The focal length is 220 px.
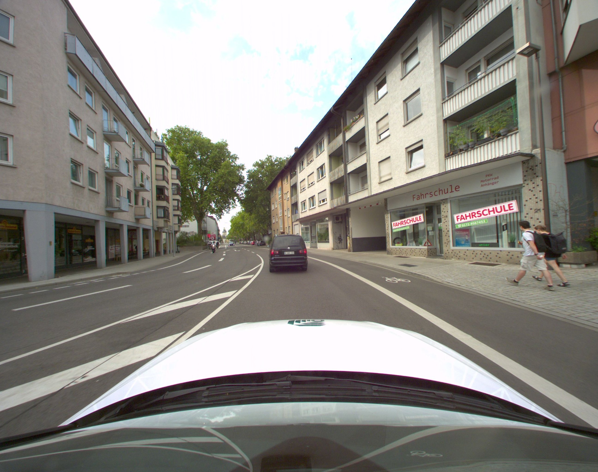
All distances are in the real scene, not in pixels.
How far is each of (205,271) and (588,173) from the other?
17143 millimetres

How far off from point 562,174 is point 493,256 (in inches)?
140

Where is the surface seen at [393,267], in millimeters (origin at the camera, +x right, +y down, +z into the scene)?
(4118, 1470, 10268)

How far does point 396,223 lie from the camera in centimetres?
1396

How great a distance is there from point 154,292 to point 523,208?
12.9m

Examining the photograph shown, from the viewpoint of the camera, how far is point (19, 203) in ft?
33.8

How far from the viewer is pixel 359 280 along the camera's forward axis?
7.72 metres

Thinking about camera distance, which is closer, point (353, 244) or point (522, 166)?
point (522, 166)

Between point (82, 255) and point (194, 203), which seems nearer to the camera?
point (82, 255)

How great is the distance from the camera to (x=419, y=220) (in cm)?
1259

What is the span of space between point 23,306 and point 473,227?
16.3 meters

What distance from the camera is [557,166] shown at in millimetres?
7901

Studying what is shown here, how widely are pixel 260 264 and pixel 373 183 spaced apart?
9.78m

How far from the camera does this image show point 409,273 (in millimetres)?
8971

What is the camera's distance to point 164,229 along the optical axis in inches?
1146

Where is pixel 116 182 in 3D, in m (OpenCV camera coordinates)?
(-15.33, -4.25, 18.38)

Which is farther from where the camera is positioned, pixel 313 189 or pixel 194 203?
pixel 194 203

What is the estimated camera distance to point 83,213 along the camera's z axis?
14.0 metres

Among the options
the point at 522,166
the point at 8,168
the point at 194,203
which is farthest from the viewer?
the point at 194,203

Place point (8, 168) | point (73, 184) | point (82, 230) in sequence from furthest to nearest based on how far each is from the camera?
point (82, 230) > point (73, 184) > point (8, 168)

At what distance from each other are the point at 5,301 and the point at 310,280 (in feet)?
31.8

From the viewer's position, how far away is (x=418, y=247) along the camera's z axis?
41.7 ft

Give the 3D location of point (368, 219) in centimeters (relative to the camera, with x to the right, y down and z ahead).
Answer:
(575, -137, 1977)
